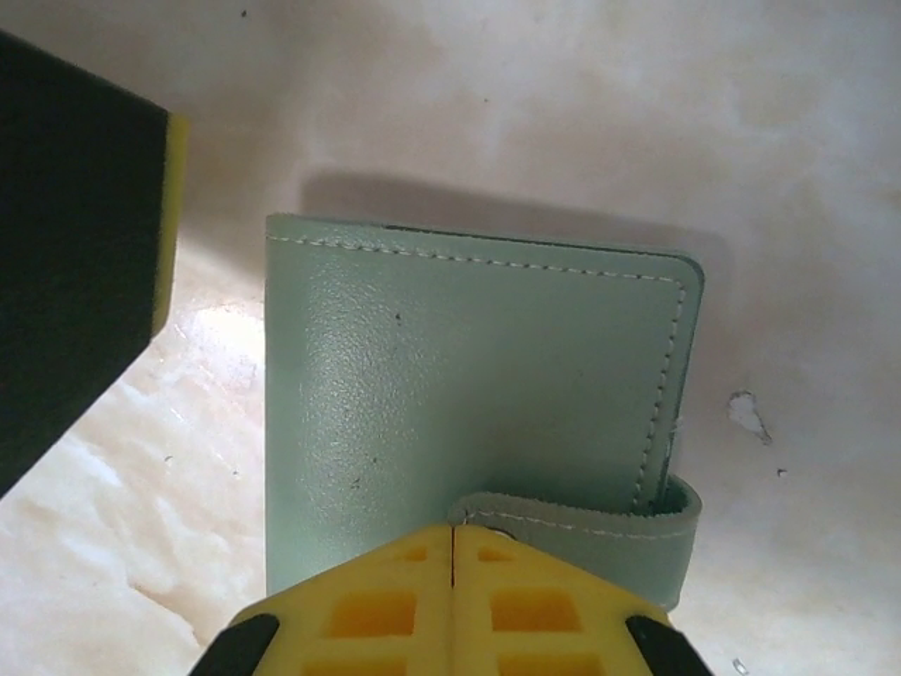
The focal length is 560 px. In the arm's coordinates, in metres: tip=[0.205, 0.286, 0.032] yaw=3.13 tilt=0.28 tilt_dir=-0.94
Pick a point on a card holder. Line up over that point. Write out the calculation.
Card holder: pixel (465, 382)
Going straight down, the gripper lands at: (462, 522)
Offset right in the image ~ 0.001 m
Offset up in the image ~ 0.028 m
Image right, in the arm's axes = (cos(yaw), sin(yaw)) = (cos(3.13), sin(3.13)) = (-1.000, 0.012)
Image up, in the arm's axes = (-sin(yaw), cos(yaw)) = (-0.012, -1.000)
Move = offset right * image right + offset up * image up = 0.001 * (-1.000, 0.012) + 0.028 * (-0.012, -1.000) = (-0.001, -0.028) m
Target = tip + move = (0.205, 0.286) + (-0.001, -0.028) = (0.204, 0.258) m
Length of the move = sqrt((-0.001)**2 + (-0.028)**2) = 0.028 m
Lined up before moving (within 0.02 m)? 0.028 >= 0.02, so no
